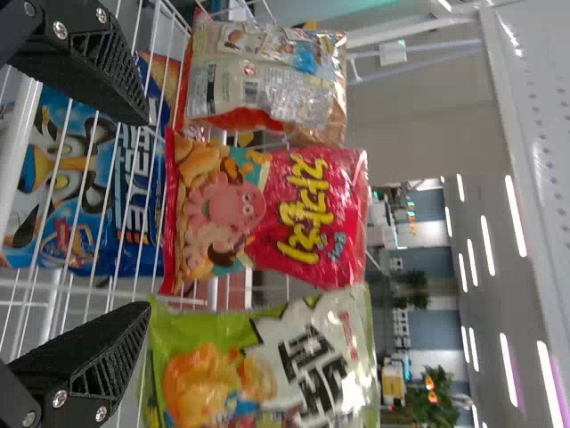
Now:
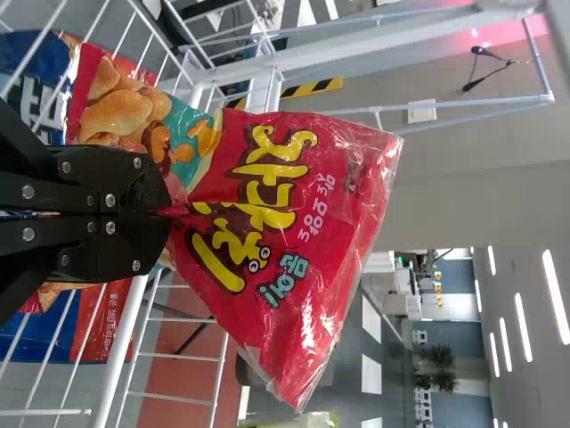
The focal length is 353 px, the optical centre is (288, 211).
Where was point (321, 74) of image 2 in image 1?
[293, 18]
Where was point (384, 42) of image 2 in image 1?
[368, 39]
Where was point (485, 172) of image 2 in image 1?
[450, 110]
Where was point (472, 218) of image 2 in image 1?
[439, 152]
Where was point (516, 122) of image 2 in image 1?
[477, 61]
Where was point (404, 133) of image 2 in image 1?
[377, 77]
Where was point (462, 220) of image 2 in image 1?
[431, 154]
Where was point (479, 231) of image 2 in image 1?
[446, 163]
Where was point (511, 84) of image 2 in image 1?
[473, 23]
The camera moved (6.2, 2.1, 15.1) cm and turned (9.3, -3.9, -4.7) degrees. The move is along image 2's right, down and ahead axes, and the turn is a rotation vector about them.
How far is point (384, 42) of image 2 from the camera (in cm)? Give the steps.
Match in image 1: (368, 39)
Lens distortion: small
With the camera's turn undone = (368, 39) rotated by (-9.3, 3.9, 4.7) degrees = (399, 110)
Shift in y = 110 - 42 = 68 px
Pixels from centre = 110 - 211 = -101 px
Depth = (focal length * move down - pixels from centre * move ahead) / shift = (353 * 2.1 - (-101) * 15.1) / 68 = (741.3 - (-1525.1)) / 68 = 2266.4 / 68 = 33.3 cm
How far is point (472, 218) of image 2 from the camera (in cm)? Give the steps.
Match in image 1: (439, 152)
Lens distortion: small
With the camera's turn undone = (439, 152) rotated by (-9.3, 3.9, 4.7) degrees = (469, 223)
Shift in y = 223 - 218 = 5 px, too small to triangulate
Depth by eye ≈ 165.4 cm
